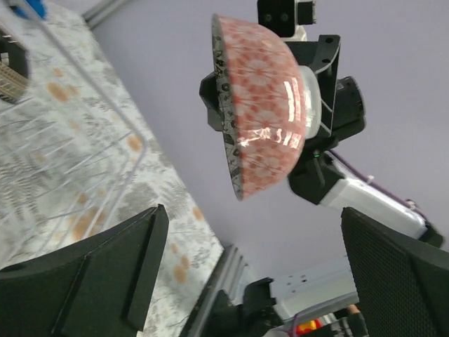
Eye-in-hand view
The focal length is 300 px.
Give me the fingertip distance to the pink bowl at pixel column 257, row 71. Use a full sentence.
The distance separating the pink bowl at pixel column 257, row 71 from the fingertips is 70 mm.
